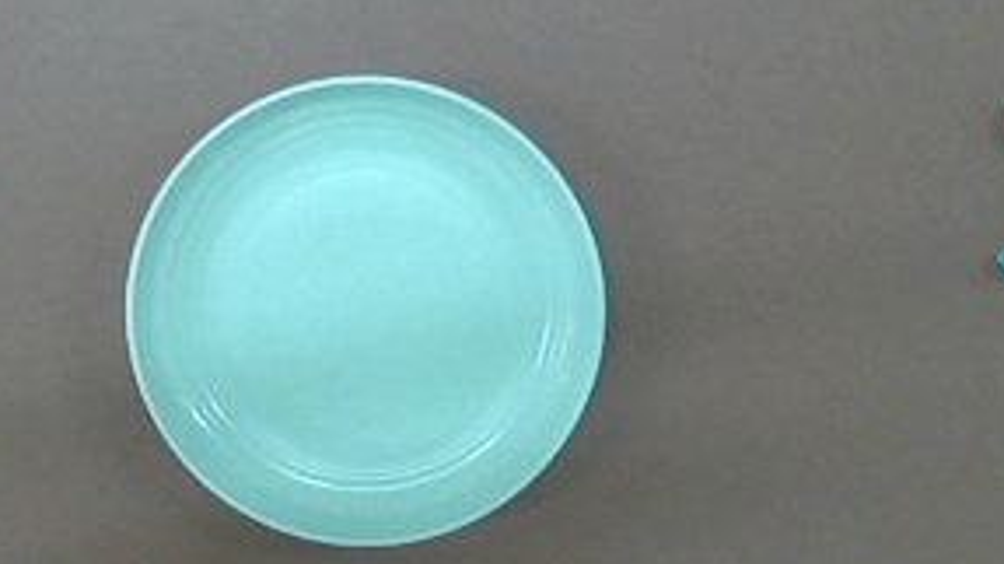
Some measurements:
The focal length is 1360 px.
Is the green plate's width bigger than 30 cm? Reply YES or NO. NO
